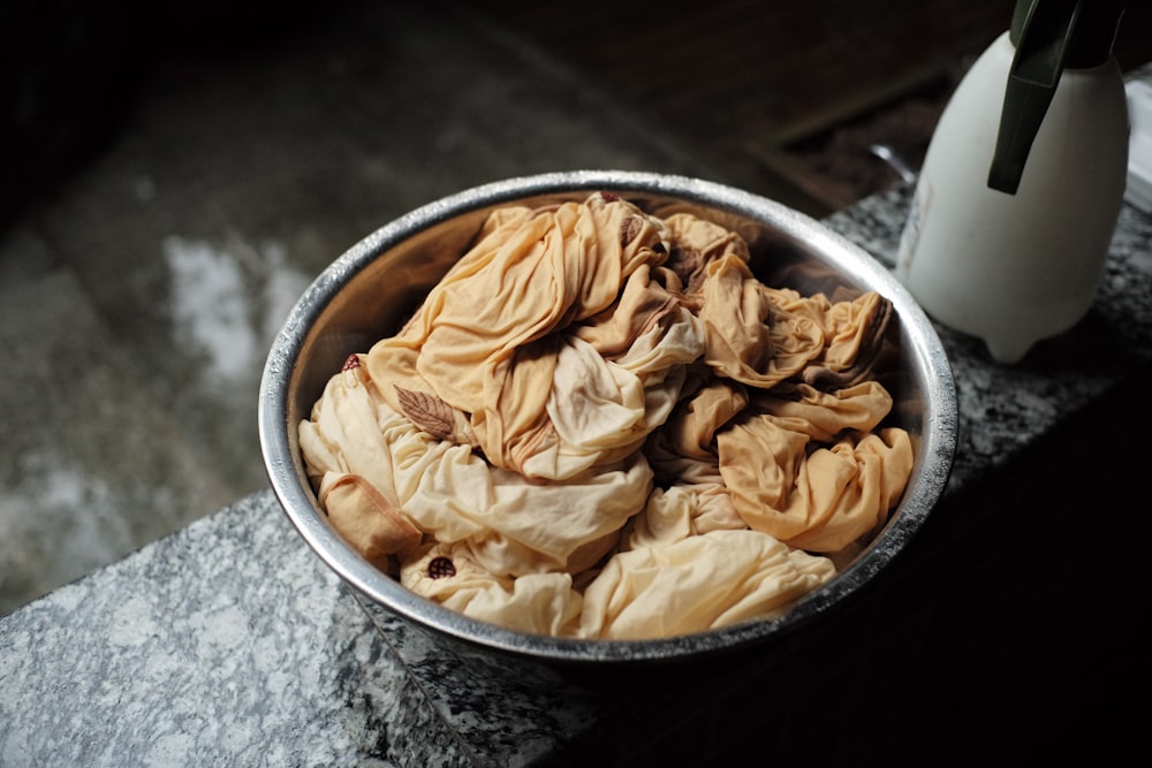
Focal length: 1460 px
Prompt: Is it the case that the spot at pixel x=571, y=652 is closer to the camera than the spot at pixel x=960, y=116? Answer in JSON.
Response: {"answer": true}

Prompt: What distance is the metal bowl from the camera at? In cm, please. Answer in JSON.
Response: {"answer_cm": 78.5}

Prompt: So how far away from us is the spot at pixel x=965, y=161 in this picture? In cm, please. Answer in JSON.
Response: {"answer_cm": 79.0}

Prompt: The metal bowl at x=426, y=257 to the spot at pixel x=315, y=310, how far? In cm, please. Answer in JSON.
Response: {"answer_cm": 7.7}

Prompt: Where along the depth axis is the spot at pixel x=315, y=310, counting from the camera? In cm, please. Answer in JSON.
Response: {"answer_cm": 73.6}

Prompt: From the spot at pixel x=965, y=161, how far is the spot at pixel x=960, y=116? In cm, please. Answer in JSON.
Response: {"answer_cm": 2.4}

